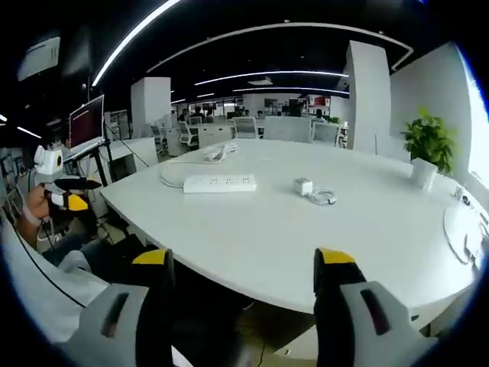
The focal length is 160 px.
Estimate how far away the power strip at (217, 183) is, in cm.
44.9
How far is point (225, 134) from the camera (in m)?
3.018
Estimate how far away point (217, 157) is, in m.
0.756
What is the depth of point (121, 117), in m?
4.264
